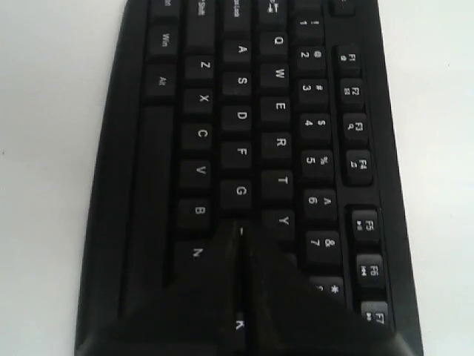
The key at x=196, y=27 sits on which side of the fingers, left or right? left
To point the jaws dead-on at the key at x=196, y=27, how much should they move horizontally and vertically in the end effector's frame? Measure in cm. 2.1cm left; 7.3cm up
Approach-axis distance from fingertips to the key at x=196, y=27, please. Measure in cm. 10.3cm
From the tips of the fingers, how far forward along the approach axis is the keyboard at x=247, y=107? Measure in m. 0.075m
